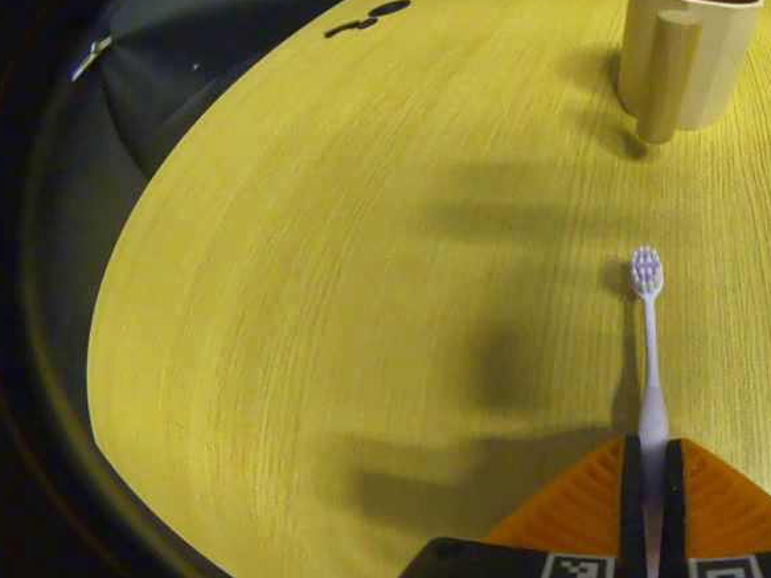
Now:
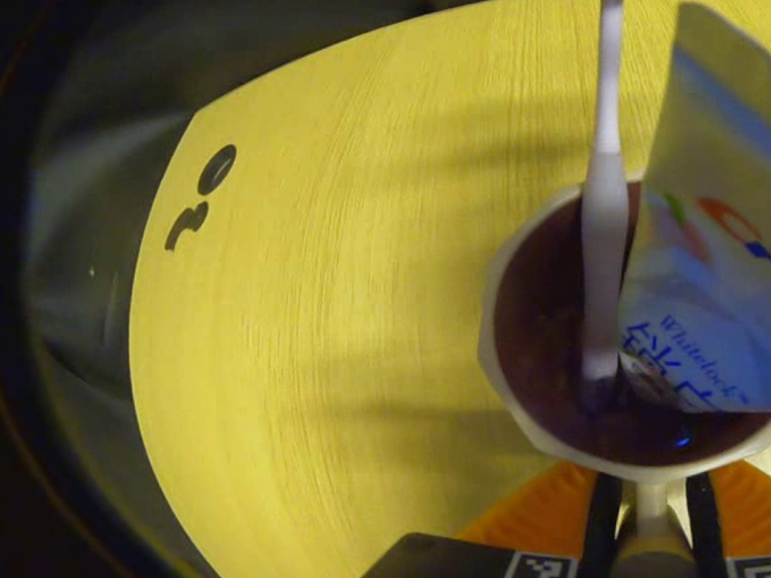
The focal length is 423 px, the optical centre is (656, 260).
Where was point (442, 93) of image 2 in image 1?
[579, 0]
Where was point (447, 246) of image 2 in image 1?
[568, 44]
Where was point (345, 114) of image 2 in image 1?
out of view
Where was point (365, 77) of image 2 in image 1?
out of view
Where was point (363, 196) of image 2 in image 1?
[518, 24]
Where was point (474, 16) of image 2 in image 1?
out of view
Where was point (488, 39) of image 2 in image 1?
out of view
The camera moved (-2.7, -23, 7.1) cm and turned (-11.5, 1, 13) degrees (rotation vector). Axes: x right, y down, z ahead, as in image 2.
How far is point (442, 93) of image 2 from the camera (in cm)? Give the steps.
Match in image 1: (579, 0)
Lens distortion: too large to triangulate
Depth ~ 22.6 cm
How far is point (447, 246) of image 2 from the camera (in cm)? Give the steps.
Match in image 1: (568, 44)
Lens distortion: too large to triangulate
Depth ~ 18.8 cm
